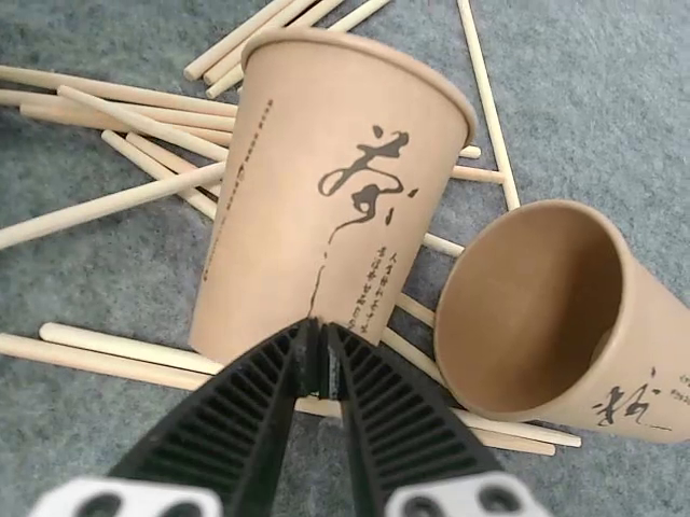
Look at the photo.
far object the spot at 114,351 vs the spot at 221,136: the spot at 221,136
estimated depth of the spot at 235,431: 9.3 cm
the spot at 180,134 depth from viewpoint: 17.2 cm
